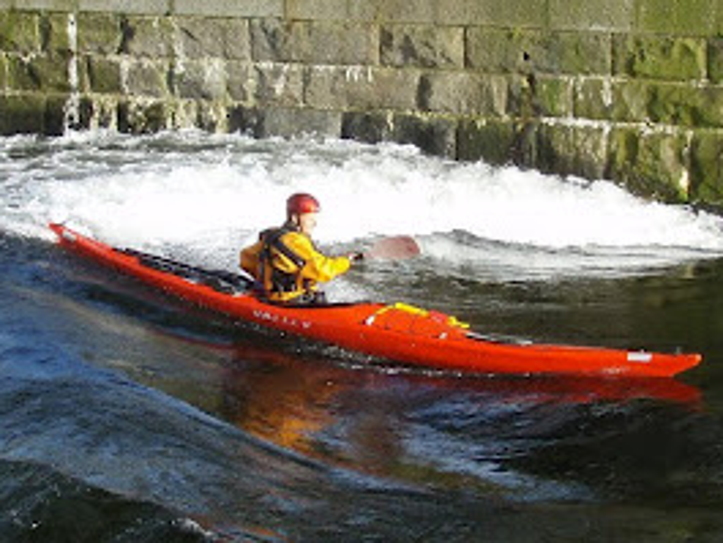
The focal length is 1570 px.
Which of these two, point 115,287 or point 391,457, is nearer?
point 391,457

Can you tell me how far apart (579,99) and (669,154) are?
824mm

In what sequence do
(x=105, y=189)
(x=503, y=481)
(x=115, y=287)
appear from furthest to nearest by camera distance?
(x=105, y=189), (x=115, y=287), (x=503, y=481)

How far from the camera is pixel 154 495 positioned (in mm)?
6648

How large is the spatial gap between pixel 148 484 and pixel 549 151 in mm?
5854

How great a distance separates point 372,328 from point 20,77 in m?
6.07

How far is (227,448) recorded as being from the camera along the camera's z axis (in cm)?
735

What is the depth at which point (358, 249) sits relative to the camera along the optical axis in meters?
10.3

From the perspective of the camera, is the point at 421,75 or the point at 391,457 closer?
the point at 391,457

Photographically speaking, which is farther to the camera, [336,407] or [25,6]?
[25,6]

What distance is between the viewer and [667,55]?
11.4m

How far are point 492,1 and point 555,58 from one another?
666 mm

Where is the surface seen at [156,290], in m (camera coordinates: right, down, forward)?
(-1.30, 0.12, 9.95)

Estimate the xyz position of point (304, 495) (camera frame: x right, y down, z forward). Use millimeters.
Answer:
(-248, 971, 6811)

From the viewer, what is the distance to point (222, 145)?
1279cm

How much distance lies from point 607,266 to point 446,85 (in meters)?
2.38

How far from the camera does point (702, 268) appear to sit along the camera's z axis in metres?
10.5

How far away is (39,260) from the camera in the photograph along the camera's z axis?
1044 centimetres

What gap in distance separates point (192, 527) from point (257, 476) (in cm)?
78

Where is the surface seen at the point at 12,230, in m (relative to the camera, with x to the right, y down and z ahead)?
(-2.42, -0.28, 10.92)

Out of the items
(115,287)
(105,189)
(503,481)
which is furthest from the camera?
(105,189)

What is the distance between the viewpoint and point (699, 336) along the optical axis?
29.6 ft

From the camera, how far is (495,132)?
474 inches
